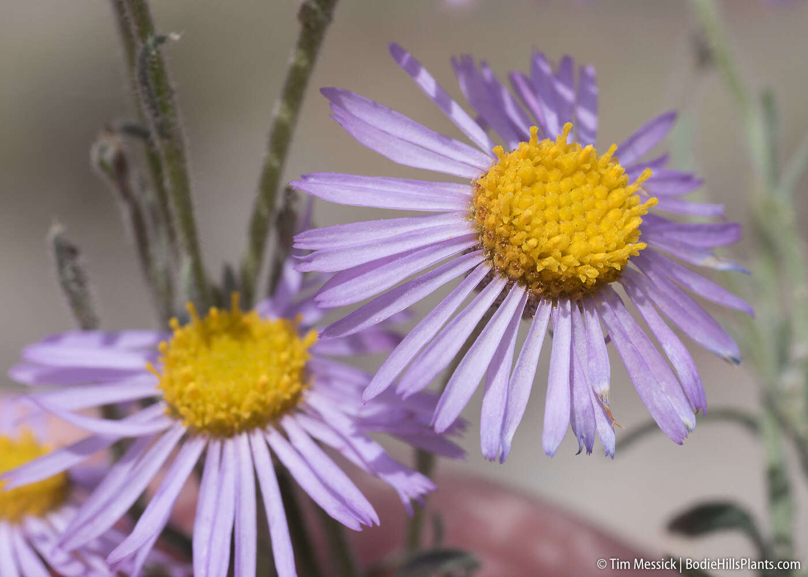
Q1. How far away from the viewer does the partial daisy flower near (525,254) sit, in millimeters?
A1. 86mm.

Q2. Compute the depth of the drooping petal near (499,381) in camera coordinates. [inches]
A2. 3.2in.

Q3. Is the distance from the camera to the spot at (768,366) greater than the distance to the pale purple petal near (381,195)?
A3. Yes.

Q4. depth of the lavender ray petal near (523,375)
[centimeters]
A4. 8.3cm.

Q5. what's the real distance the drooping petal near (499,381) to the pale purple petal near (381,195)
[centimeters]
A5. 1.6cm.

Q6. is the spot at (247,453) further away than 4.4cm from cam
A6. Yes.

